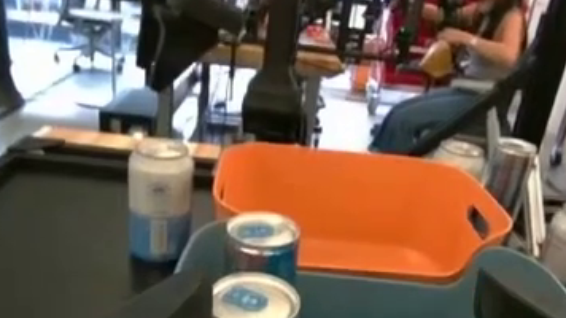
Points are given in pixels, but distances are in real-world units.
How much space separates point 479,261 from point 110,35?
3.754m

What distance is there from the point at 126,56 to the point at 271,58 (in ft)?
10.973

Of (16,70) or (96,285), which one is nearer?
(96,285)

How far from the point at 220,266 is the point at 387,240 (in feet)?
0.949

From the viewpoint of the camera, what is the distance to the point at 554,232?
1.679ft

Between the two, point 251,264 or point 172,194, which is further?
point 172,194

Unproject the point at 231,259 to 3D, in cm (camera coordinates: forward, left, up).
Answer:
(36.1, 3.6, -7.2)

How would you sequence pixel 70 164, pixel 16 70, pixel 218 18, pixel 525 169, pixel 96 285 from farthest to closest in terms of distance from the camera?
pixel 16 70 > pixel 70 164 > pixel 525 169 > pixel 96 285 > pixel 218 18

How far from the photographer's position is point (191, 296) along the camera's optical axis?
0.088 m

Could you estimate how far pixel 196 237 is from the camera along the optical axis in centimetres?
38.8

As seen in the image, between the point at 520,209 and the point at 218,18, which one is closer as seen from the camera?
the point at 218,18

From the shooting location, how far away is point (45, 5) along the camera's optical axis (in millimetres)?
3801

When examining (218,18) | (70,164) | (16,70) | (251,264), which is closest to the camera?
(251,264)

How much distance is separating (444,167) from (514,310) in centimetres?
53.0

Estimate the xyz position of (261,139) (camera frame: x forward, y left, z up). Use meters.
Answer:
(0.737, 0.030, 0.027)

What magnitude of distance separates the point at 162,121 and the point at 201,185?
58.13 inches

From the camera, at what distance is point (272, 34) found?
2.286ft

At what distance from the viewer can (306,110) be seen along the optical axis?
71.2 cm

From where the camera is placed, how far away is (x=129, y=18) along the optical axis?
369.7 centimetres

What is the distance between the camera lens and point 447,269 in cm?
57.1

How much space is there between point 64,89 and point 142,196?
3878 mm

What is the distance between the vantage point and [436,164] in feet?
1.968

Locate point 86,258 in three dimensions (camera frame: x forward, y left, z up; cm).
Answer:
(55.3, 21.1, -10.8)
